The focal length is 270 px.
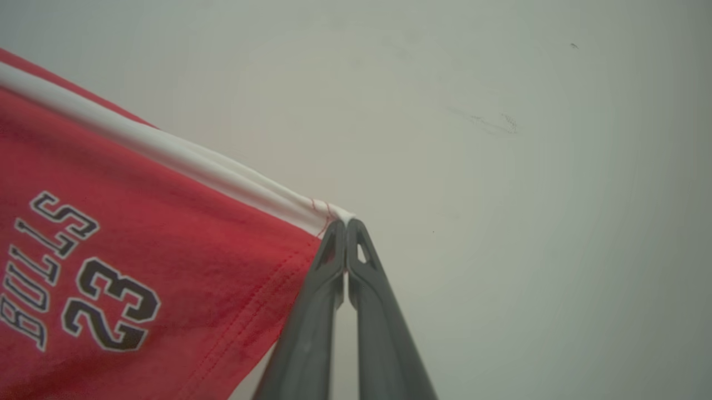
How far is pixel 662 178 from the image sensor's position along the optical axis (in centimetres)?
17.7

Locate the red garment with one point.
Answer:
(138, 234)
